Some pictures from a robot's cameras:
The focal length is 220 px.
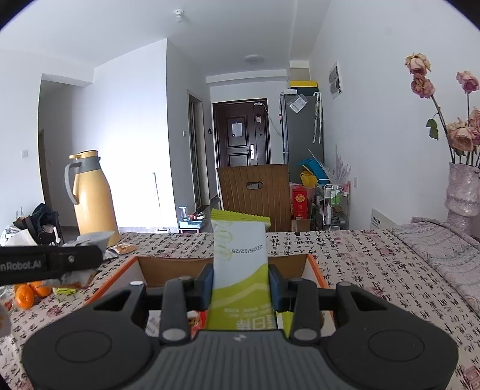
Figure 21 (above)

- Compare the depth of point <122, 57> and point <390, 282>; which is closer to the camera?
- point <390, 282>
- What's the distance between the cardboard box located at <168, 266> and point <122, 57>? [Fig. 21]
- approx. 3458mm
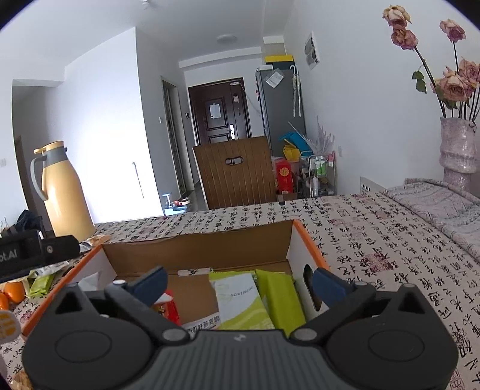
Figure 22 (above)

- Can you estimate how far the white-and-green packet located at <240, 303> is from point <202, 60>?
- approx. 4730mm
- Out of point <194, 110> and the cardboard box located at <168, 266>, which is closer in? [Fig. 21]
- the cardboard box located at <168, 266>
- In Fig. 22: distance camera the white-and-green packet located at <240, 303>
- approx. 201mm
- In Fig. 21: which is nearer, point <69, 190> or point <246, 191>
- point <69, 190>
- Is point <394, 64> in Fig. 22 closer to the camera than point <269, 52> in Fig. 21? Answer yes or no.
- yes
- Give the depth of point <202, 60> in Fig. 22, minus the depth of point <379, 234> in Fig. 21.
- 3012mm
